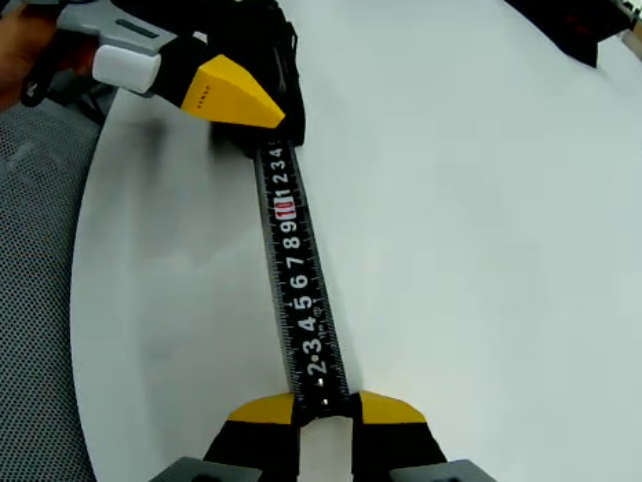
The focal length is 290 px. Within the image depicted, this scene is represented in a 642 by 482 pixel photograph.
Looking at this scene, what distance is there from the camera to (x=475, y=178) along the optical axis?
0.522ft

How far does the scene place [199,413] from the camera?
0.409ft

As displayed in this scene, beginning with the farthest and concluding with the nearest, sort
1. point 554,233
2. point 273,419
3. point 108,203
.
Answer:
point 108,203
point 554,233
point 273,419

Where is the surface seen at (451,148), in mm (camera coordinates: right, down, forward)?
(83, -60, 168)

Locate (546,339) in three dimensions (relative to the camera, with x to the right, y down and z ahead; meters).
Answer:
(0.126, 0.054, 0.121)

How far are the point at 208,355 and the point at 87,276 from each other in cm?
12.1

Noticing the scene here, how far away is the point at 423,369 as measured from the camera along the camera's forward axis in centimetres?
12.5

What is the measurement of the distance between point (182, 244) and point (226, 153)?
6.7cm

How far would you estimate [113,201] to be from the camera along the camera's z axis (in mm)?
185

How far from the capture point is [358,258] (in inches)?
5.82

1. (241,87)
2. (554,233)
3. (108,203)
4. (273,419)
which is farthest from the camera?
(108,203)

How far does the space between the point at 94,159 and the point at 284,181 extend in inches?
8.38

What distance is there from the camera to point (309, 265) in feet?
0.41

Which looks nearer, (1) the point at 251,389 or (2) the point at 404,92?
(1) the point at 251,389

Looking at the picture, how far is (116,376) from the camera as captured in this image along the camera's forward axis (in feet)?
0.44

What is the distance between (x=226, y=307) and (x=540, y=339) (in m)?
0.17

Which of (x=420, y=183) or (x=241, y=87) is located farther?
(x=420, y=183)

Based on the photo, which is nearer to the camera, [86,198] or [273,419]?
[273,419]

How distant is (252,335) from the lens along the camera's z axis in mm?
138

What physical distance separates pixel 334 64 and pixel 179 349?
0.760 feet

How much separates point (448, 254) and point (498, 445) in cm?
11.1

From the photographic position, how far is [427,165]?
0.540 ft

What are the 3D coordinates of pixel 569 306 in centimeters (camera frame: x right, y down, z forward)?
(14.9, 3.8, 12.5)
